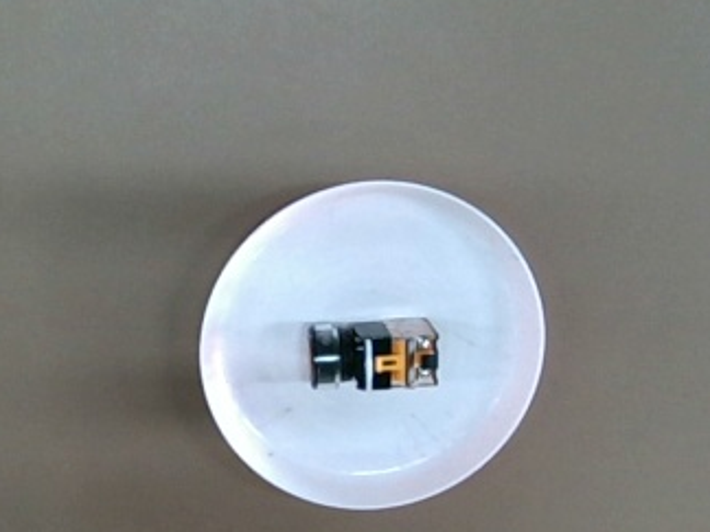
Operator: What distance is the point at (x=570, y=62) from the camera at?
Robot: 46.0 centimeters.
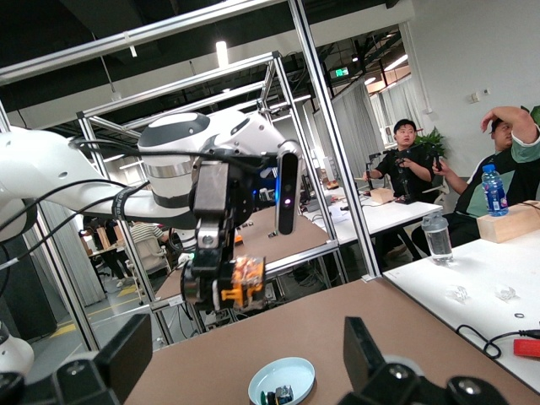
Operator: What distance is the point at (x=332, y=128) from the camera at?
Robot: 127.3 centimeters.
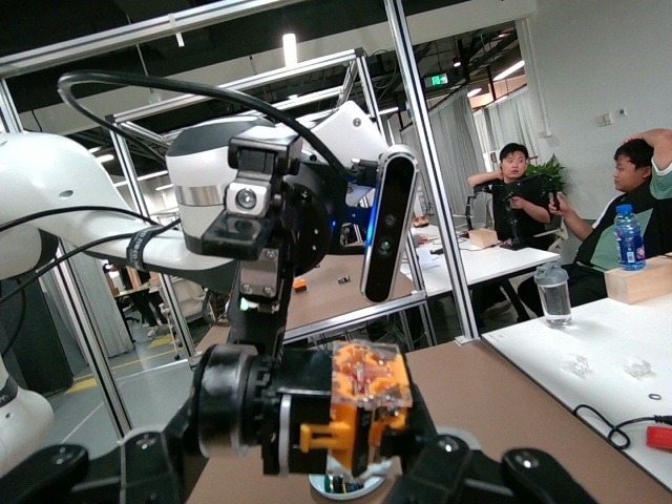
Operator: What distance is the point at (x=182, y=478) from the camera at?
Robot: 11.8 centimeters.
